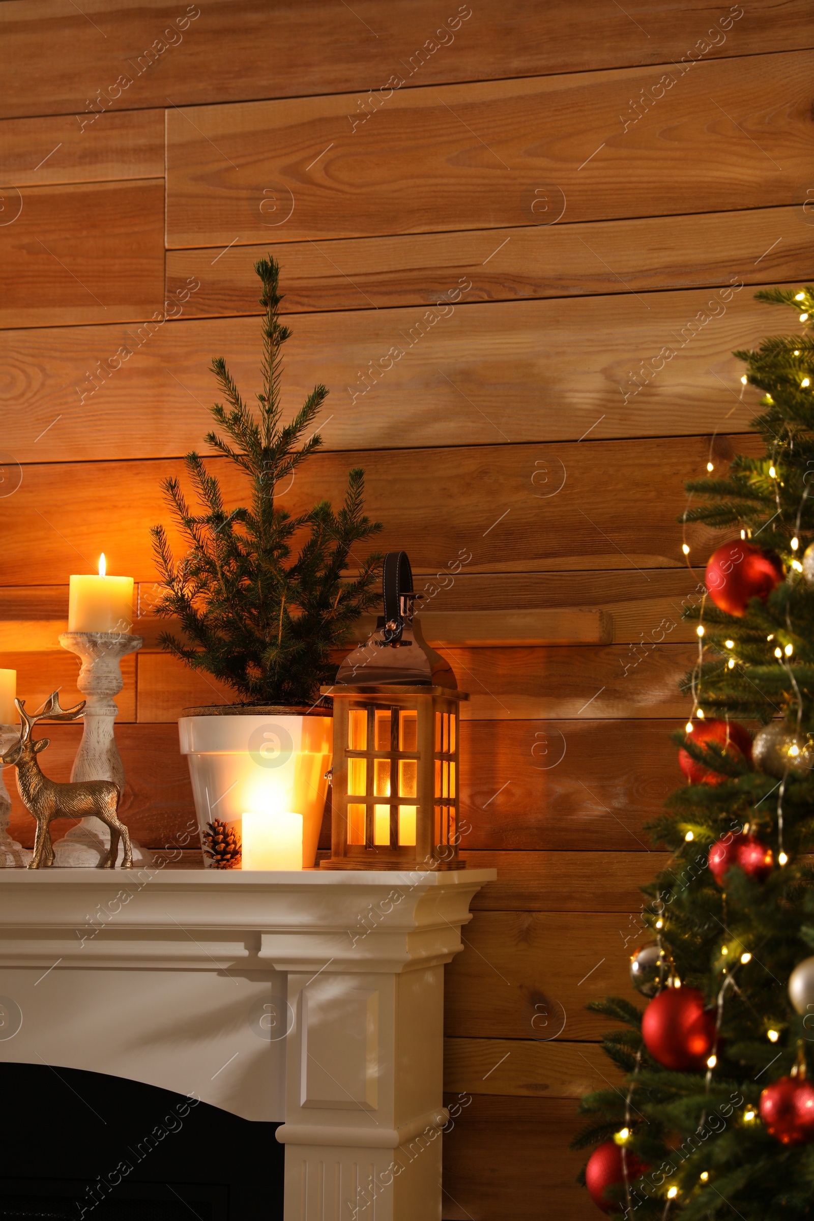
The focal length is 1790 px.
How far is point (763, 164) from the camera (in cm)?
210.3
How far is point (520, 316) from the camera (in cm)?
215.1
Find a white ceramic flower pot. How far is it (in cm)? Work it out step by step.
Position in the image: (259, 766)
Opposite edges: (179, 736), (327, 789)
Size in the image = sqrt((327 - 179)^2 + (789 - 736)^2) = 157 px
Real size ≈ 17.3 cm
Distance from the camera = focal length * real size / size in the image = 1790 * 17.3 / 157 = 197.2 cm
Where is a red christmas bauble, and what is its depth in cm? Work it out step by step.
Position in the image: (678, 1028)
Opposite edges: (671, 988), (686, 1067)
Size in the image = sqrt((686 - 671)^2 + (1067 - 988)^2) = 80 px
Real size ≈ 7.1 cm
Distance from the camera = focal length * real size / size in the image = 1790 * 7.1 / 80 = 158.9 cm
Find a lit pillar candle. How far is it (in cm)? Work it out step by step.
Position in the image: (100, 602)
Opposite edges: (68, 609), (132, 596)
Size in the image = sqrt((132 - 68)^2 + (609 - 596)^2) = 65 px
Real size ≈ 7.4 cm
Distance from the camera = focal length * real size / size in the image = 1790 * 7.4 / 65 = 203.8 cm
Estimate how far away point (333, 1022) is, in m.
1.851
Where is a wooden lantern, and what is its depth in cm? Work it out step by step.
Position in the image: (396, 745)
Opposite edges: (393, 867), (398, 552)
Size in the image = sqrt((398 - 393)^2 + (867 - 552)^2) = 315 px
Real size ≈ 34.1 cm
Distance from the camera = focal length * real size / size in the image = 1790 * 34.1 / 315 = 193.8 cm
